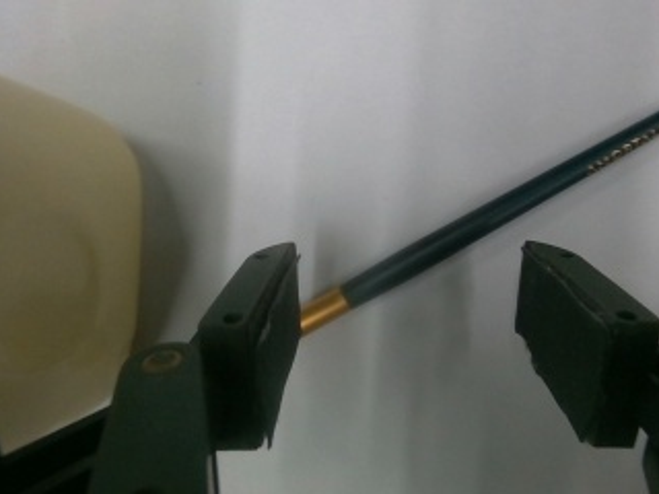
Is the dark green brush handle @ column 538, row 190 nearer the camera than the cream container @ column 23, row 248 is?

no

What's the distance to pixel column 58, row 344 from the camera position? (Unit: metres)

0.101 m

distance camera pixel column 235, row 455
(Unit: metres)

0.134 m

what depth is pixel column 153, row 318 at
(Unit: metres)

0.135 m

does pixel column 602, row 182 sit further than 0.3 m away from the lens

no

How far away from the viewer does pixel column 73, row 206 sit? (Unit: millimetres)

102 mm

